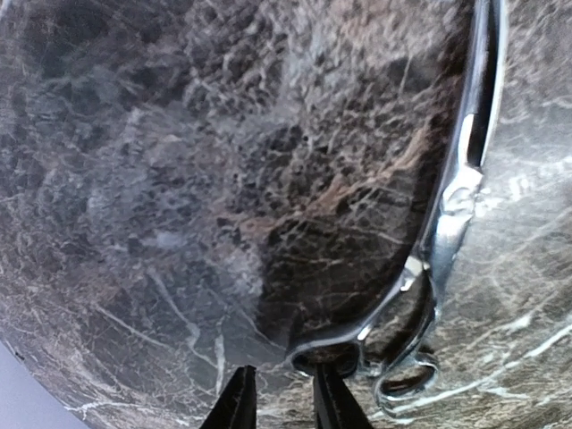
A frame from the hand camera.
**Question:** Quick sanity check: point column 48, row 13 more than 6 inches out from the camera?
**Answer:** no

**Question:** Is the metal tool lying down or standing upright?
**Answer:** It is lying down on the surface.

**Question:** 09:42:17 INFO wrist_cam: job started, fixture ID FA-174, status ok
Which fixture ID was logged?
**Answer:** FA-174

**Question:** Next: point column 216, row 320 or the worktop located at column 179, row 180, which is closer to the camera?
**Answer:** worktop located at column 179, row 180

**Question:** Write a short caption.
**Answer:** A silver scissor-like tool resting on a dark marbled surface, seen from above a black gripper.

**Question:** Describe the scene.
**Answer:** A shiny metal scissor-like tool with two finger loops lies on a dark, marble-patterned surface with pale and brownish veins. Two black gripper fingertips show at the bottom edge, and a pale bluish area is visible past the surface's edge at the lower left.

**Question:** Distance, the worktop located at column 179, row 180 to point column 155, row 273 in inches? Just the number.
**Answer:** 1.4

